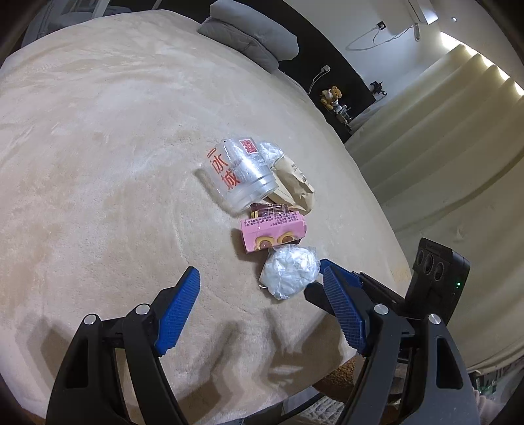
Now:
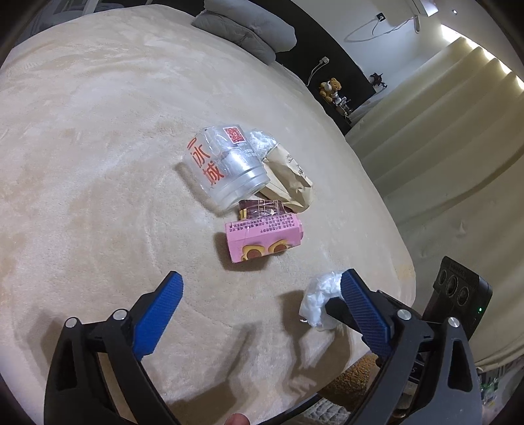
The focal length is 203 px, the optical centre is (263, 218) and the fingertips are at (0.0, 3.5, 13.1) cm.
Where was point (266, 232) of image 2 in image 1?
[275, 225]
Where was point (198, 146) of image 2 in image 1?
[217, 155]
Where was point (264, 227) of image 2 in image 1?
[273, 221]
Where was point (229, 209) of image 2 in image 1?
[242, 211]
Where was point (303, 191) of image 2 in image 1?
[306, 196]
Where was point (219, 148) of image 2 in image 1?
[236, 158]
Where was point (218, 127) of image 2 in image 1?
[234, 139]
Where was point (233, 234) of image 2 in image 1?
[247, 228]
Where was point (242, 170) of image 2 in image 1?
[256, 178]
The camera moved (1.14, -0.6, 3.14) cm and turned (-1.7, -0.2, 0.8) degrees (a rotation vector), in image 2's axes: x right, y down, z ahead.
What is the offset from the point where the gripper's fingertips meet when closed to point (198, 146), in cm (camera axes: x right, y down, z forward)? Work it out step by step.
Match in image 1: (217, 155)
Lens distortion: too large to triangulate
Estimated depth ≈ 17.4 cm
Right of the camera ≈ -6.0 cm
Down from the camera ≈ -6.8 cm
Offset = (right, down, depth) - fingertips = (-6.0, -6.8, 17.4) - (0.0, 3.5, 13.1) = (-6.0, -10.3, 4.3) cm
Would the fingertips close on that exact spot? no
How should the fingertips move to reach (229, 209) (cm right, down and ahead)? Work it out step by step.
Match in image 1: (242, 211)
Lens distortion: small
With the camera's turn undone = (242, 211) rotated by (1.7, 0.2, -0.8) degrees = (243, 205)
Disparity in x = 243 - 229 = 14 px
Pixels from centre = 243 - 263 = -20 px
Depth = (focal length * move right - pixels from centre * move ahead) / disparity = (203 * 1.14 - (-20) * 3.14) / 14 = (231.42 - (-62.8)) / 14 = 294.22 / 14 = 21.0 cm
Right of the camera = (x - centre x) * depth / focal length = (229 - 263) * 21.0 / 203 = -3.5 cm
Down from the camera = (y - centre y) * depth / focal length = (209 - 218) * 21.0 / 203 = -0.9 cm
Offset = (right, down, depth) - fingertips = (-3.5, -0.9, 21.0) - (0.0, 3.5, 13.1) = (-3.5, -4.4, 7.9) cm
Would the fingertips close on that exact spot? no
